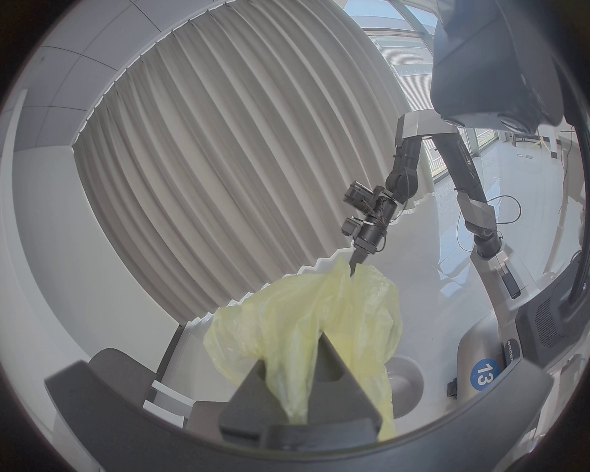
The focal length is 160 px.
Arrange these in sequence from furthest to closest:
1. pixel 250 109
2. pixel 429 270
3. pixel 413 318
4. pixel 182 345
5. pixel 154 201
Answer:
pixel 182 345
pixel 154 201
pixel 250 109
pixel 429 270
pixel 413 318

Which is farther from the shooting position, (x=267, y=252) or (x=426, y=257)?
(x=267, y=252)

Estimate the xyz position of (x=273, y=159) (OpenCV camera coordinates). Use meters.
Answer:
(-0.169, -0.590, 1.137)

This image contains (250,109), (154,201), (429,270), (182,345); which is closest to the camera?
(429,270)

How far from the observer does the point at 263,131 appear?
3.449 ft

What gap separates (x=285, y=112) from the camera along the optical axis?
3.344ft

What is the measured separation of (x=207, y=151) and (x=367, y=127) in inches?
51.94

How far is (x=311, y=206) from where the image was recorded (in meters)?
1.339

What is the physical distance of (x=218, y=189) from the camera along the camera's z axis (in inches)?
47.86

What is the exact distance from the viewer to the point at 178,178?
1107mm

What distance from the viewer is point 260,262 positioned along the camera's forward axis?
1.451 metres

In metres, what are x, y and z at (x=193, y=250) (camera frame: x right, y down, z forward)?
(-0.952, 0.131, 1.335)

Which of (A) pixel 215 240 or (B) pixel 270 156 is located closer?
(B) pixel 270 156

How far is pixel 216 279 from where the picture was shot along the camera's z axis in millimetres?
1459

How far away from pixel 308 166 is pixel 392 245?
94.0 centimetres

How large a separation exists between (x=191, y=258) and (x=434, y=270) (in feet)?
6.547

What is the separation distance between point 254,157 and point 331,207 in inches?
29.00

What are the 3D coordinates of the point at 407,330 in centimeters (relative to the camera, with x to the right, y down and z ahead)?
(56.8, 47.3, 62.8)

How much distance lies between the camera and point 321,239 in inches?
55.96

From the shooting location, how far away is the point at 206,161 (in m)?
1.147

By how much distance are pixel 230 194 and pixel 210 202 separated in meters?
0.181

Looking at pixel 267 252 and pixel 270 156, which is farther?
pixel 267 252

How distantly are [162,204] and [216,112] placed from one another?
35.60 inches
